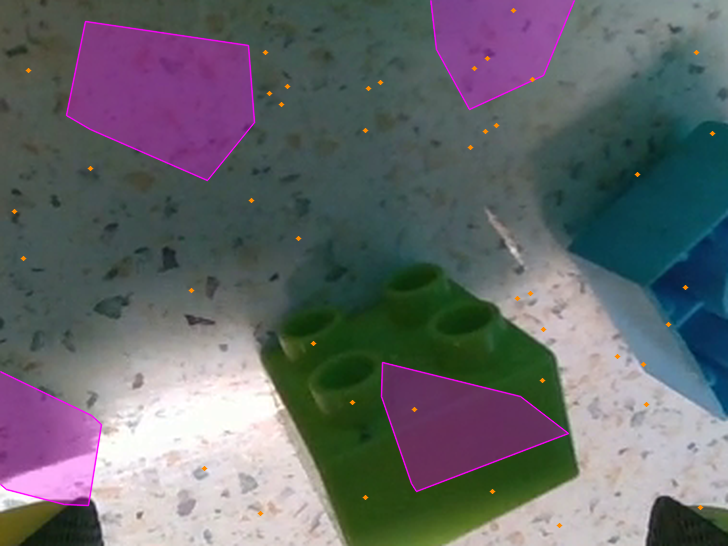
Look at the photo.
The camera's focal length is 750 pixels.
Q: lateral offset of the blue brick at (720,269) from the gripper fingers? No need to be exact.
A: For the fingers to line up with the blue brick at (720,269), the hand should shift 2 in to the right.
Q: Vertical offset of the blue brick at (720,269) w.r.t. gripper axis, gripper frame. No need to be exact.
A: Aligning the fingers with the blue brick at (720,269), as seen in the wrist camera, takes a vertical move of 1 in up.
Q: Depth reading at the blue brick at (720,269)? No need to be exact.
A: The blue brick at (720,269) sits 4 in from the camera.
